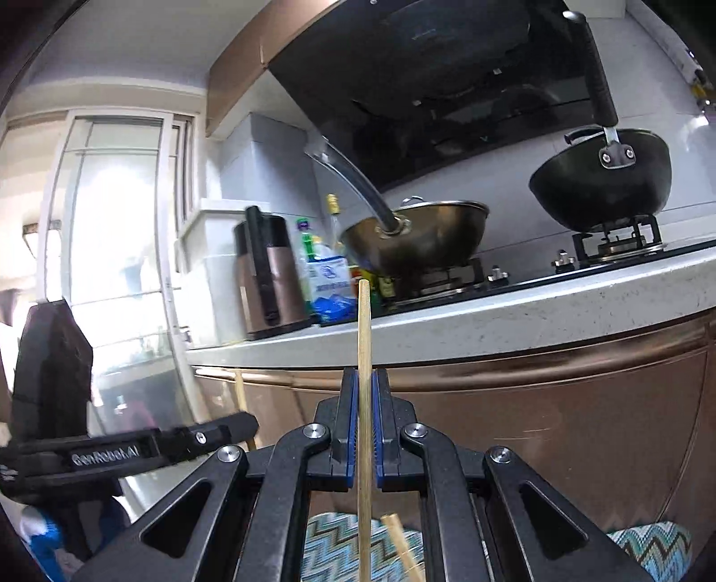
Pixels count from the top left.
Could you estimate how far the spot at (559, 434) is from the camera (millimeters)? about 202 mm
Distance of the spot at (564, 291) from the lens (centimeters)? about 18.7 cm
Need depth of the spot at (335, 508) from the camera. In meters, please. about 0.432 m
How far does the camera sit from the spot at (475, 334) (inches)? about 9.3 in
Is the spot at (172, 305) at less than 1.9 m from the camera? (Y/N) Y
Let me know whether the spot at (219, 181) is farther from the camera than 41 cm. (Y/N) Y
